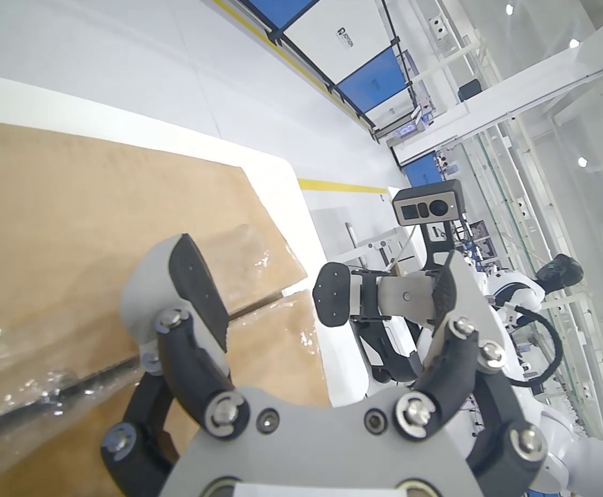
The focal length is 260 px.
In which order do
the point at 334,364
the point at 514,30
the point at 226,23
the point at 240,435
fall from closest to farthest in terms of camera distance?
the point at 240,435
the point at 334,364
the point at 226,23
the point at 514,30

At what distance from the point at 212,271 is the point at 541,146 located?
851.4cm

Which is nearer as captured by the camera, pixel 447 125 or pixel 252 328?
pixel 252 328

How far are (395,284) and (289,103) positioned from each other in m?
2.70

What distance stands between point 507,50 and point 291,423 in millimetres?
8189

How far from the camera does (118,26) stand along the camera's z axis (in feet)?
3.75

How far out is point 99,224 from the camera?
0.12 meters

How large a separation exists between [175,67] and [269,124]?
0.79 m

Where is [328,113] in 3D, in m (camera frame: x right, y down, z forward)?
(0.372, -1.862, 3.425)

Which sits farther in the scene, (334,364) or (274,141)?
(274,141)

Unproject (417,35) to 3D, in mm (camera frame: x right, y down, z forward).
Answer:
(2514, -4702, 5114)

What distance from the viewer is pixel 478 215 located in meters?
6.54

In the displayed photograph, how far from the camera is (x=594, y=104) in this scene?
4561mm

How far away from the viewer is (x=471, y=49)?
5.15m

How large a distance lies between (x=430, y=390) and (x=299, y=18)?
3366 millimetres

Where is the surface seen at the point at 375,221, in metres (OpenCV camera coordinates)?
(1.049, -0.383, 3.551)

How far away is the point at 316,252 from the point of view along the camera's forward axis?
61.6 centimetres

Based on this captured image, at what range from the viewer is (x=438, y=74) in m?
5.56

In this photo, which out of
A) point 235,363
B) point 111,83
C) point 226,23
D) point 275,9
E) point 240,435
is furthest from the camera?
point 275,9

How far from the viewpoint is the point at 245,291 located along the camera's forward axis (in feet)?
0.57

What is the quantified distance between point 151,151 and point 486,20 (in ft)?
26.83

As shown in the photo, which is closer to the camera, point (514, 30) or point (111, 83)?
point (111, 83)

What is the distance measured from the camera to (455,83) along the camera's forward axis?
18.518ft
